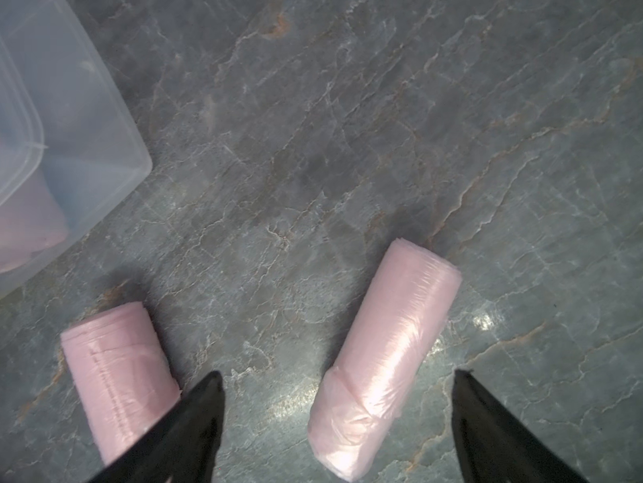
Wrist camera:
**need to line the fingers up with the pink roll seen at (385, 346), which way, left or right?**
Right.

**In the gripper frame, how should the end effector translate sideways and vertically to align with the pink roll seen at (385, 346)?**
1.2in right, then 1.4in down.

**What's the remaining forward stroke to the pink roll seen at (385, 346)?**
2.1in.

